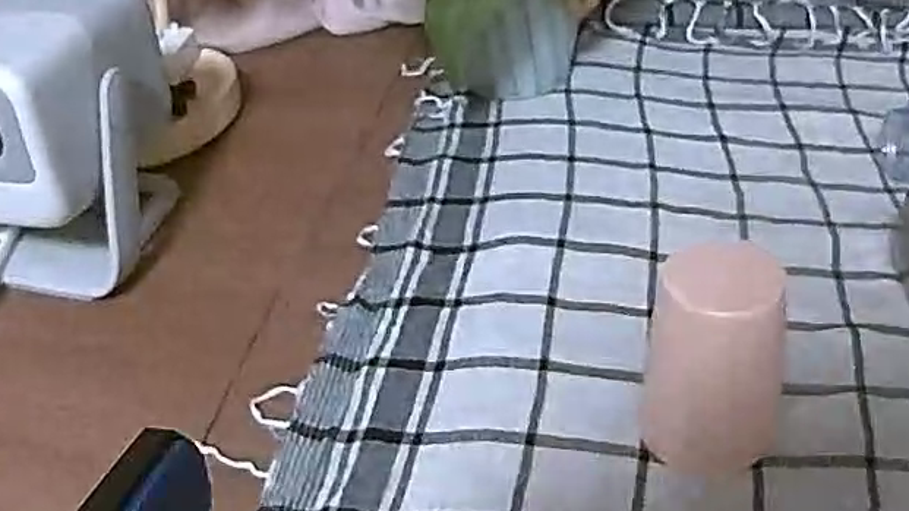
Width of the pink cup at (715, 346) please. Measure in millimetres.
64
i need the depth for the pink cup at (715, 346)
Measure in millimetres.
396
